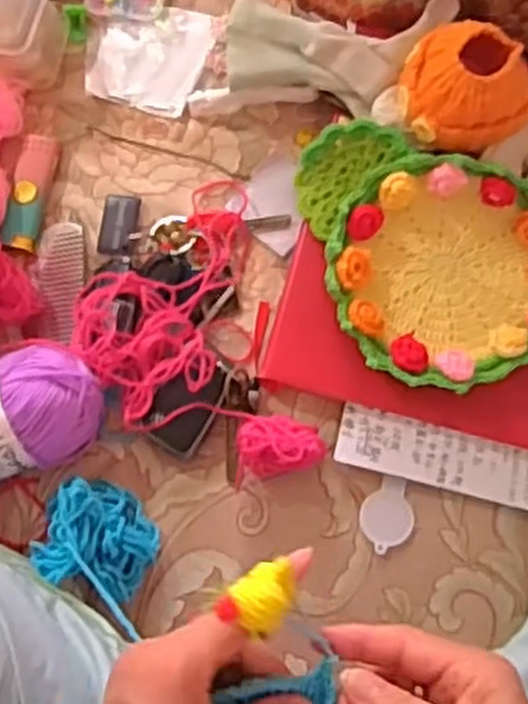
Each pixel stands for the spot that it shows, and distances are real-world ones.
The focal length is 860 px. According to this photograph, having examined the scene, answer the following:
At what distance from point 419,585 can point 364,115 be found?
0.972 feet

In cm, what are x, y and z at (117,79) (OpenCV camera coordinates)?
(-10.1, -18.8, 57.7)

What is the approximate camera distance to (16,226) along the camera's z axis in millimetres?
561

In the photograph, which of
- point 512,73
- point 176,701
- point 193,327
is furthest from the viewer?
point 193,327

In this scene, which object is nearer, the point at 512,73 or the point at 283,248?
the point at 512,73

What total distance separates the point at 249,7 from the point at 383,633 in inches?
15.17

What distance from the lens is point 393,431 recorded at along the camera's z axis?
1.773 feet

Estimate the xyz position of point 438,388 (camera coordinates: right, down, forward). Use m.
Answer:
(0.105, 0.021, 0.525)

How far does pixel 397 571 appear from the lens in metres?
0.534

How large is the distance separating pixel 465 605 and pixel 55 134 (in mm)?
408

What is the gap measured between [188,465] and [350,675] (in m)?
0.197

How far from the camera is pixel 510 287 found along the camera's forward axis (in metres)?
0.545

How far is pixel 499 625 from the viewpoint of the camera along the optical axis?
20.95 inches

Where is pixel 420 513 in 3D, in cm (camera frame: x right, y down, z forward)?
(9.6, 9.9, 53.9)

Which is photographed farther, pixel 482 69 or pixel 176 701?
pixel 482 69

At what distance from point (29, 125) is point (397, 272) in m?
0.273

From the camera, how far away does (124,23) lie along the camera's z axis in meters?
0.590

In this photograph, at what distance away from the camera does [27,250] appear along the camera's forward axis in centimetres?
56.8

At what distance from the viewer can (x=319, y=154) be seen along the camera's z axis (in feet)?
1.809

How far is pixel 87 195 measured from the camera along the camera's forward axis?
0.579 metres

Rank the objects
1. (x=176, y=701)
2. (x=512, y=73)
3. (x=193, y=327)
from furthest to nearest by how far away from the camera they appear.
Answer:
(x=193, y=327), (x=512, y=73), (x=176, y=701)

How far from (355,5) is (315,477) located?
0.312 meters
